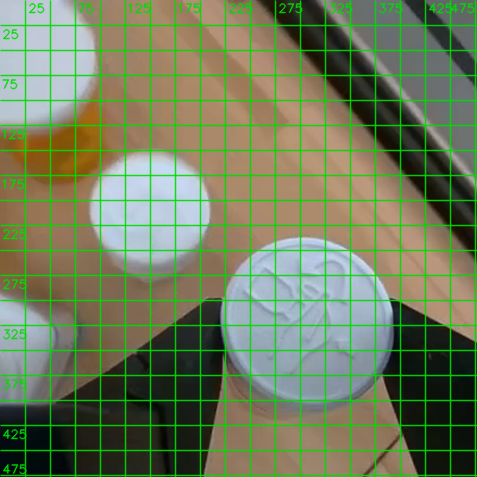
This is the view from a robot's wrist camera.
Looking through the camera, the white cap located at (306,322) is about 0.092 m away.
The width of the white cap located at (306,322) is 0.038 m.
